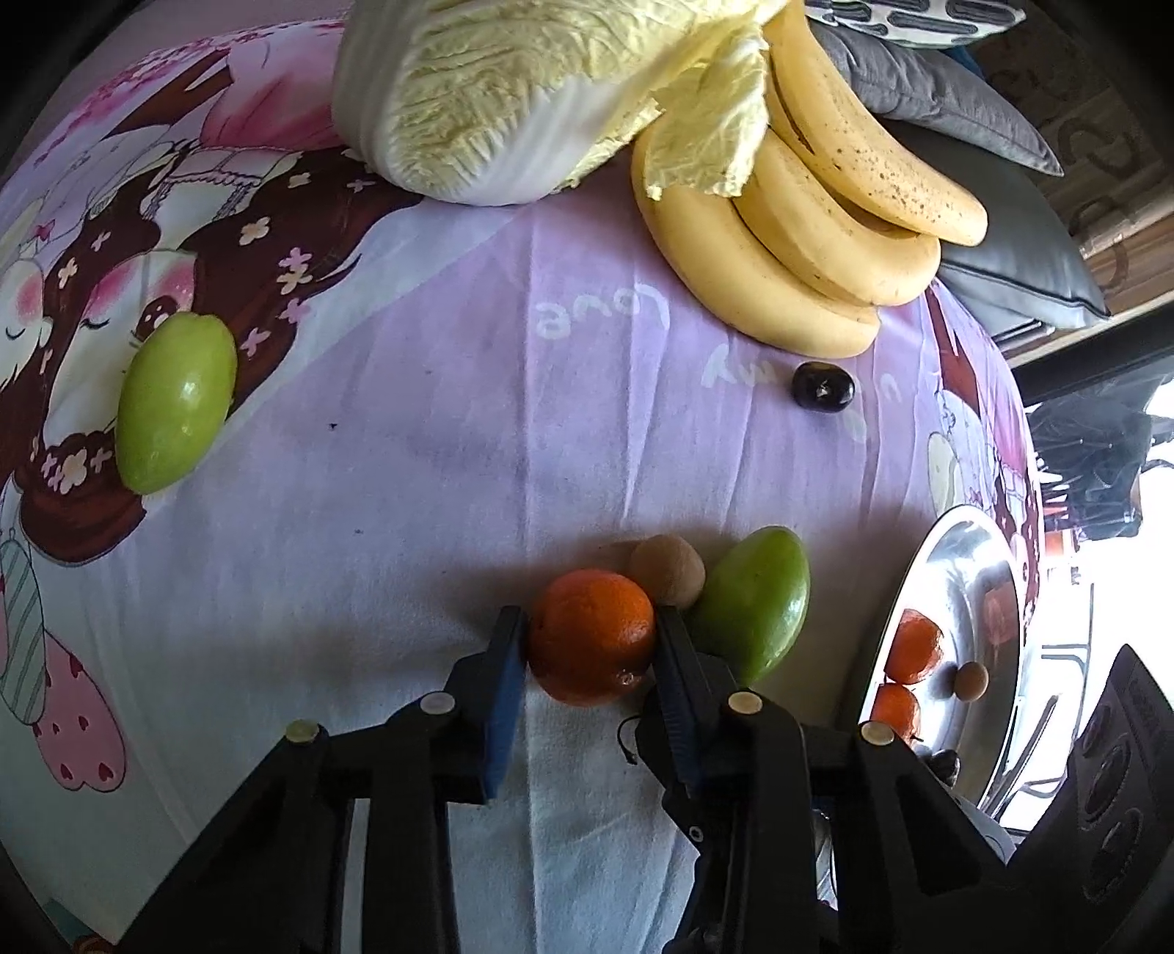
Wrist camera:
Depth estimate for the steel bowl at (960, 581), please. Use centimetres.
20.6 cm
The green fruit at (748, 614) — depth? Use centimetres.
12.2 cm
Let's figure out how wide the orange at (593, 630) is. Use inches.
1.2 in
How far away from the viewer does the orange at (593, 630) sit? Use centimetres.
10.3 cm
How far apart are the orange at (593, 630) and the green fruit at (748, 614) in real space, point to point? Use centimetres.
4.9 cm
